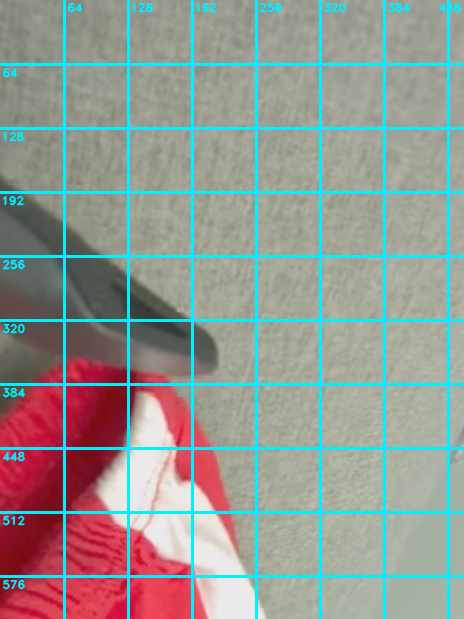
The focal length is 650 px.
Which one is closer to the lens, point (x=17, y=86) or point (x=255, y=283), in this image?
point (x=17, y=86)
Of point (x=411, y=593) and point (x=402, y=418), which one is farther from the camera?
point (x=411, y=593)
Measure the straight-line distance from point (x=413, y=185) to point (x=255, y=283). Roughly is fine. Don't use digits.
two inches
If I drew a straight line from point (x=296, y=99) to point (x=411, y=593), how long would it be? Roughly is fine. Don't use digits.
twenty-four inches
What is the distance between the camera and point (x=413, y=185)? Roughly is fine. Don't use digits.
eight inches
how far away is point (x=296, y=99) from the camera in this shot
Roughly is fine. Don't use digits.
six inches
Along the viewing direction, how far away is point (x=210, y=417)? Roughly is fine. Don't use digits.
seven inches
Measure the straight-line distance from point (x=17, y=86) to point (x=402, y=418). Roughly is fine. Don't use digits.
seven inches
